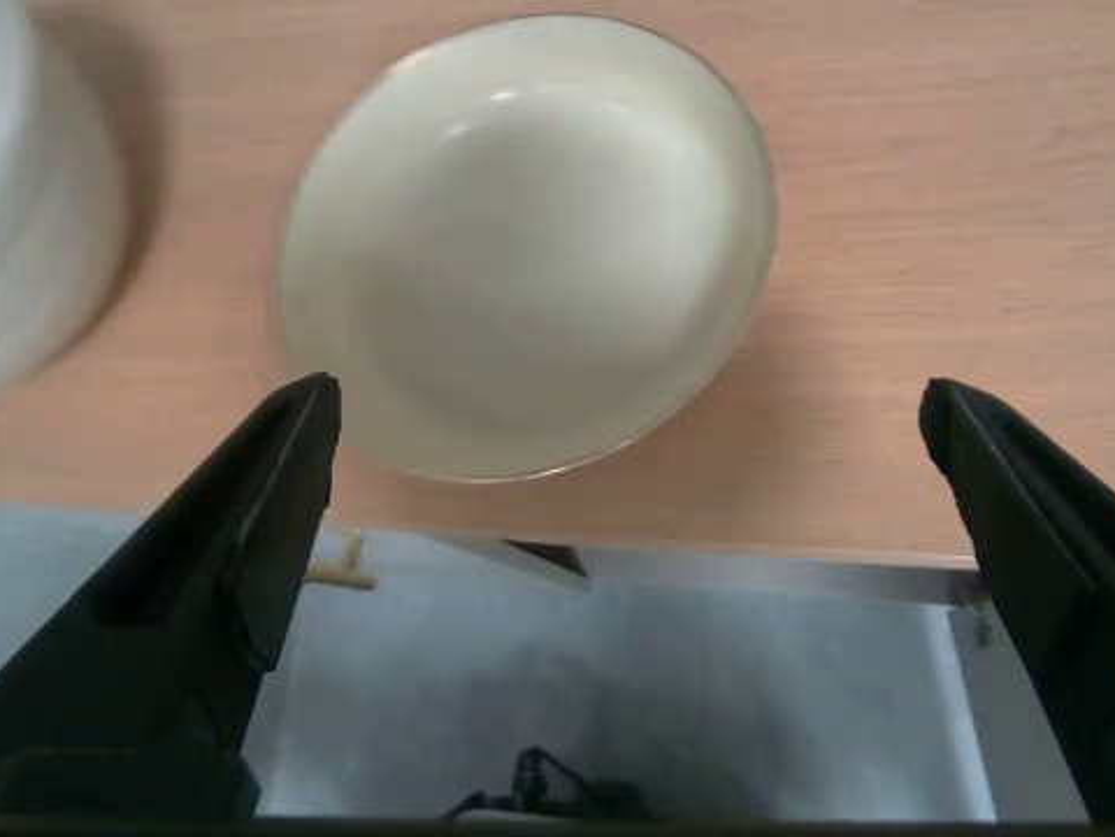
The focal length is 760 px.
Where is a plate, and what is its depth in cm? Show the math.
Pixel: (528, 233)
Edges: (284, 248), (772, 248)
Size in pixels = 772 - 284 = 488 px
Real size: about 14.9 cm
Distance = focal length * real size / size in pixels = 760 * 14.9 / 488 = 23.2 cm
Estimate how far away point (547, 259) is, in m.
0.239
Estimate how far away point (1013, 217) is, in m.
0.198
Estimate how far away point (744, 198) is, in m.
0.210
